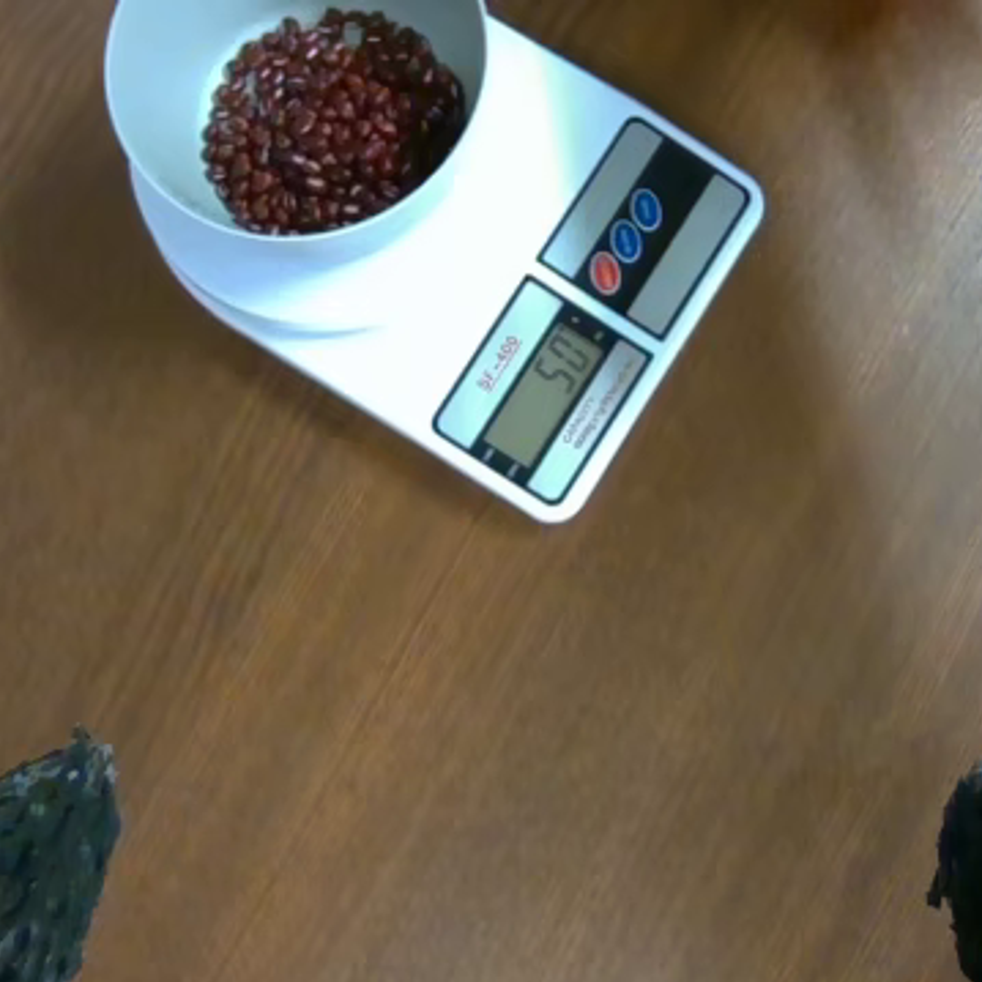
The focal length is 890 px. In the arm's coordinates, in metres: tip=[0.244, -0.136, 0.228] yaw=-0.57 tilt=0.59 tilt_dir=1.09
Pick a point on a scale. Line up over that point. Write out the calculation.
Scale: pixel (501, 329)
Where the gripper would land: (574, 670)
Gap right in the picture ≈ -0.027 m
Gap up in the picture ≈ 0.123 m
Picture right, in the arm's axes = (cos(yaw), sin(yaw)) = (cos(-0.57), sin(-0.57)) = (0.842, -0.540)
Picture up, in the arm's axes = (-sin(yaw), cos(yaw)) = (0.540, 0.842)
Move = gap right × picture right + gap up × picture up = -0.027 × (0.842, -0.540) + 0.123 × (0.540, 0.842) = (0.044, 0.118) m
Goal = tip + move = (0.244, -0.136) + (0.044, 0.118) = (0.288, -0.018) m
Distance to move = √(0.044² + 0.118²) = 0.126 m
Lined up already (within 0.02 m)? 0.126 ≥ 0.02, so no
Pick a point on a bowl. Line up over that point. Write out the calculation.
Bowl: pixel (173, 45)
Where the gripper would land: (574, 670)
Gap right in the picture ≈ -0.133 m
Gap up in the picture ≈ 0.208 m
Picture right, in the arm's axes = (cos(yaw), sin(yaw)) = (cos(-0.57), sin(-0.57)) = (0.842, -0.540)
Picture up, in the arm's axes = (-sin(yaw), cos(yaw)) = (0.540, 0.842)
Move = gap right × picture right + gap up × picture up = -0.133 × (0.842, -0.540) + 0.208 × (0.540, 0.842) = (0.000, 0.247) m
Goal = tip + move = (0.244, -0.136) + (0.000, 0.247) = (0.244, 0.111) m
Distance to move = √(0.000² + 0.247²) = 0.247 m
Lined up already (within 0.02 m)? 0.247 ≥ 0.02, so no
